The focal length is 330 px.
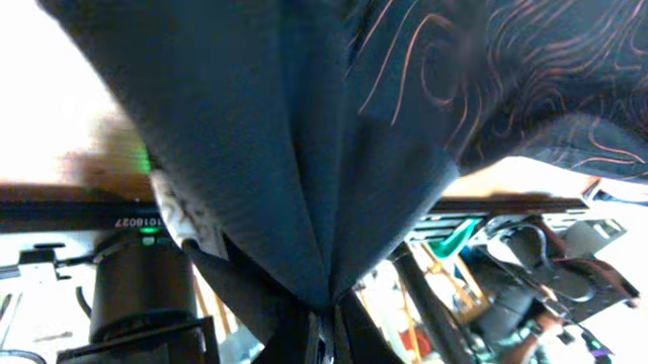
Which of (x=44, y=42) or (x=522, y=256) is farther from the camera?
(x=522, y=256)

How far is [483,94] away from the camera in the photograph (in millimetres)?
274

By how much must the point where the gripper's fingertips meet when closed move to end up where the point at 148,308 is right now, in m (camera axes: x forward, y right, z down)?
(0.119, -0.116, 0.049)

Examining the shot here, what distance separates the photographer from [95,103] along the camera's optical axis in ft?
0.59

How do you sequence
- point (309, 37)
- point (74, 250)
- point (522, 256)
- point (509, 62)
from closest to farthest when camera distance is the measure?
point (309, 37) < point (74, 250) < point (509, 62) < point (522, 256)

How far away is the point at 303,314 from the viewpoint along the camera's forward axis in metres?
0.07

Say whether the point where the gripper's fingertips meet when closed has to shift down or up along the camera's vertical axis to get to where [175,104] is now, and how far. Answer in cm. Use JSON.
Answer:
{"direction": "up", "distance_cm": 7.1}

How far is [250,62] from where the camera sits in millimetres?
164

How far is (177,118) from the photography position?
0.16 m

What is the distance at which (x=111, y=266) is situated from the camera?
21.9cm

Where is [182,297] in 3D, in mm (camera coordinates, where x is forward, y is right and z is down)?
(238, -105, 84)

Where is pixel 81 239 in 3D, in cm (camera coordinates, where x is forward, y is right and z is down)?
(21.0, -15.9, 3.7)

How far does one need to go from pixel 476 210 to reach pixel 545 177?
5.28 inches

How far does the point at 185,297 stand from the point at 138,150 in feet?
0.37

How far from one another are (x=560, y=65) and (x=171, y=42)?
0.32 metres

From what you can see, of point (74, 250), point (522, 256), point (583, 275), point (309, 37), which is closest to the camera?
point (309, 37)

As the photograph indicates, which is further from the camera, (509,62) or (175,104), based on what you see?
(509,62)

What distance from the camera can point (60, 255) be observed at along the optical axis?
21.2cm

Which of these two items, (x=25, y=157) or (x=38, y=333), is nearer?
(x=25, y=157)

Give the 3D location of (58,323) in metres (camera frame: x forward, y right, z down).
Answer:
(0.226, -0.186, 0.098)

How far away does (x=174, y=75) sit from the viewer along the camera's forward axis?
15.3 cm

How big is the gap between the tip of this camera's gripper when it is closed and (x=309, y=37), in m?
0.14

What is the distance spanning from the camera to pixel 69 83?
169 mm

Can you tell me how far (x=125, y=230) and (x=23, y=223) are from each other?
0.174 ft

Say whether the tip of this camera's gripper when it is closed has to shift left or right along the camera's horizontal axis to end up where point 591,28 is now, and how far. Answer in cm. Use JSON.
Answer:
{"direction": "right", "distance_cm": 23.0}

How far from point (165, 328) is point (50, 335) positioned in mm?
94

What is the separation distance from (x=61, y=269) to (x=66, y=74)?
0.13 meters
